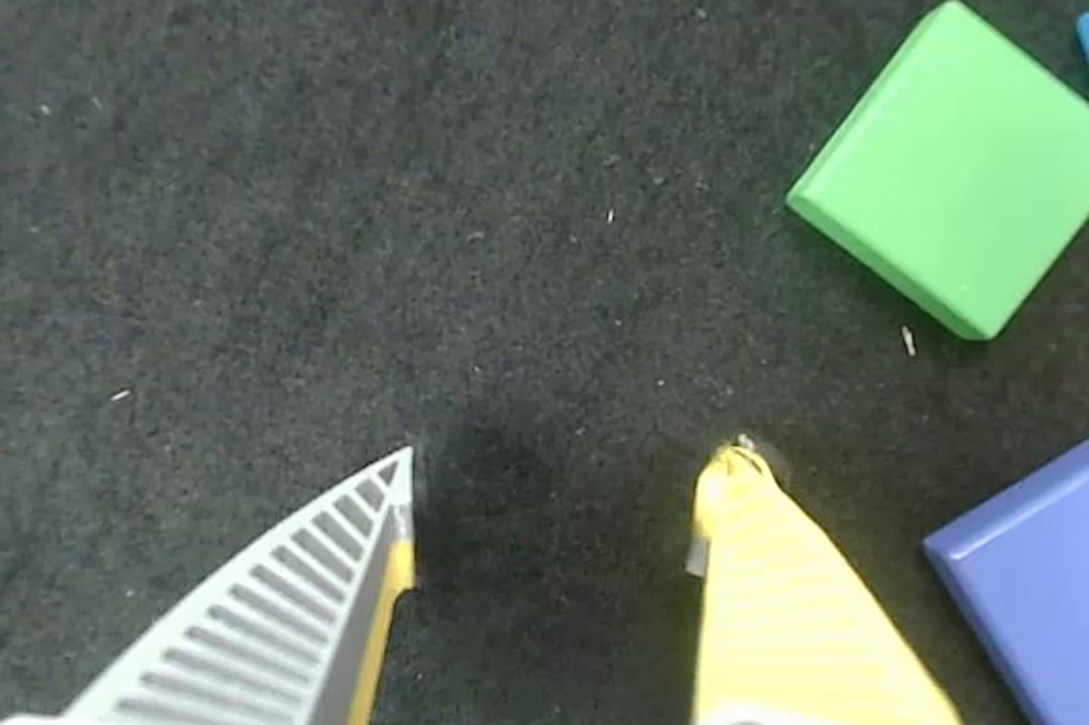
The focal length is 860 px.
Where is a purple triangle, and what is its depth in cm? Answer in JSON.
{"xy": [1033, 563], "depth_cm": 12.6}
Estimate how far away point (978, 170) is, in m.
0.119
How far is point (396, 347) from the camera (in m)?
0.131
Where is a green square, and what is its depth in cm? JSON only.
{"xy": [948, 168], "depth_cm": 12.0}
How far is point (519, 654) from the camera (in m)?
0.133
